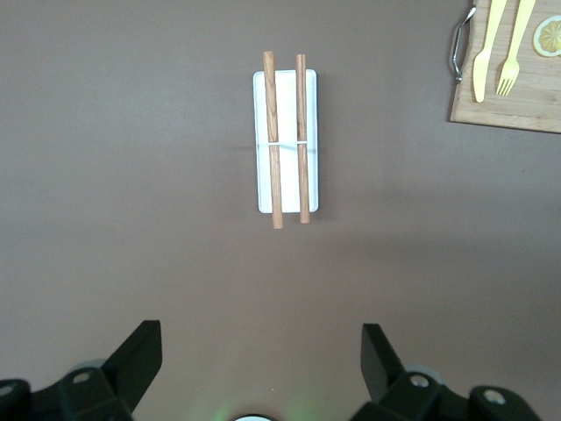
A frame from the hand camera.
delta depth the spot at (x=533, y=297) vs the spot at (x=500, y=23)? 10.2 cm
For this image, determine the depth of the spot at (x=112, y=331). 67.8 cm
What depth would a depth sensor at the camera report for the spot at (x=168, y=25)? 56.5 cm
